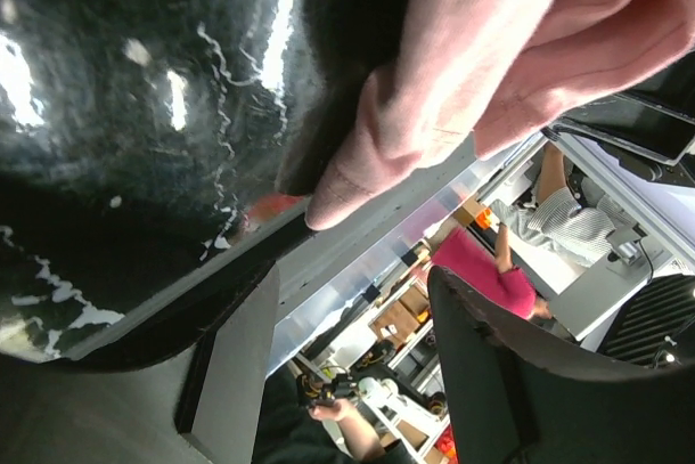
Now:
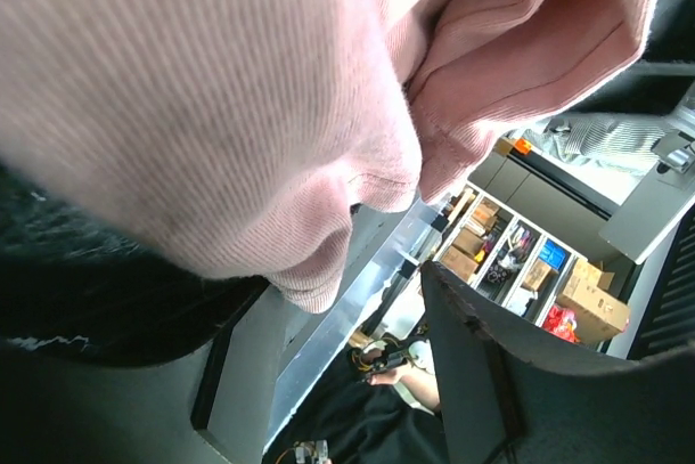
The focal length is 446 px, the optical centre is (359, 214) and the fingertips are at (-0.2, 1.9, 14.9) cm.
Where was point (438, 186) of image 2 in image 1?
[499, 141]
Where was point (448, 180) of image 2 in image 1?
[511, 137]
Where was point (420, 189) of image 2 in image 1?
[478, 143]
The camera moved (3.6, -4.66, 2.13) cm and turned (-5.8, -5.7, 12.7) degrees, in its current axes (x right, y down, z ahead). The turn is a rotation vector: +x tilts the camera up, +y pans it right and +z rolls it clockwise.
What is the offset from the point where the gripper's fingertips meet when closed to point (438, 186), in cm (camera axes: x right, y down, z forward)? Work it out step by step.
In image 1: (499, 141)
Lens distortion: small
With the camera's turn undone = (499, 141) rotated by (5.8, 5.7, -12.7) degrees = (527, 54)
Shift in y = 54 - 186 = -132 px
Pixels from centre = 54 - 214 = -160 px
Depth = (focal length × move down - pixels from centre × move ahead) / shift = (446 × (-4.66) - (-160) × 2.13) / (-132) = (-2078.36 - (-340.8)) / (-132) = -1737.56 / (-132) = 13.2 cm
Right of the camera = (x - centre x) × depth / focal length = (438 - 359) × 13.2 / 446 = 2.3 cm
Down from the camera = (y - centre y) × depth / focal length = (186 - 214) × 13.2 / 446 = -0.8 cm
Offset = (right, down, depth) - fingertips = (2.3, -0.8, 13.2) - (-0.2, 1.9, 14.9) = (2.5, -2.7, -1.7) cm
Would closing now pinch that exact spot? no
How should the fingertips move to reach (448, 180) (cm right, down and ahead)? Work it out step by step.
In image 1: (511, 137)
Lens distortion: small
With the camera's turn undone = (511, 137) rotated by (5.8, 5.7, -12.7) degrees = (539, 47)
Shift in y = 47 - 180 = -133 px
Pixels from centre = 47 - 214 = -167 px
Depth = (focal length × move down - pixels from centre × move ahead) / shift = (446 × (-4.66) - (-167) × 2.13) / (-133) = (-2078.36 - (-355.71)) / (-133) = -1722.65 / (-133) = 13.0 cm
Right of the camera = (x - centre x) × depth / focal length = (448 - 359) × 13.0 / 446 = 2.6 cm
Down from the camera = (y - centre y) × depth / focal length = (180 - 214) × 13.0 / 446 = -1.0 cm
Offset = (right, down, depth) - fingertips = (2.6, -1.0, 13.0) - (-0.2, 1.9, 14.9) = (2.8, -2.9, -1.9) cm
Would closing now pinch that exact spot? no
